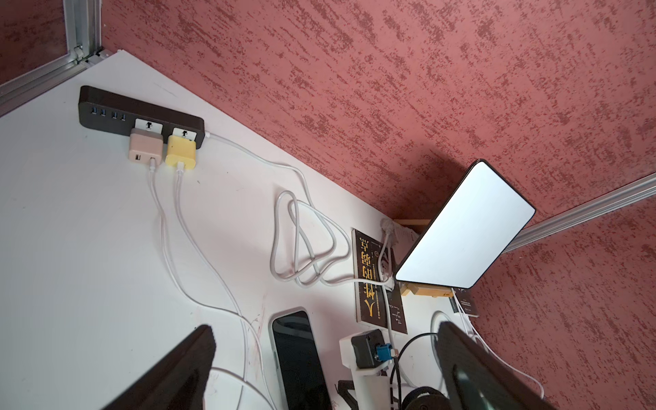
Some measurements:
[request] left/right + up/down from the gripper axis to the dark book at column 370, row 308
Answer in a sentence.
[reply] Move 9.6 cm right and 32.2 cm down.
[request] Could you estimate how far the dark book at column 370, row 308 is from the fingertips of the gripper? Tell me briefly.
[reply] 43.9 cm.
